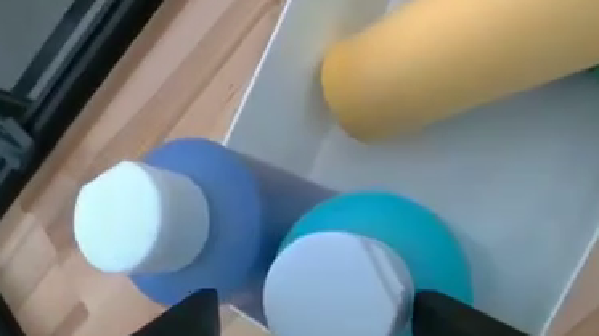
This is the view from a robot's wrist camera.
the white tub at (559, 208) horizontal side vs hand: Right.
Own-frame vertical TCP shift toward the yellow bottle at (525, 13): Up.
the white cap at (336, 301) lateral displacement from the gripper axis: Right by 0.2 centimeters.
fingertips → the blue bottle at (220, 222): 4.2 centimeters.
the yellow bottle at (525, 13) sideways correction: Right by 7.3 centimeters.
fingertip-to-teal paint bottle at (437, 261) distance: 2.9 centimeters.
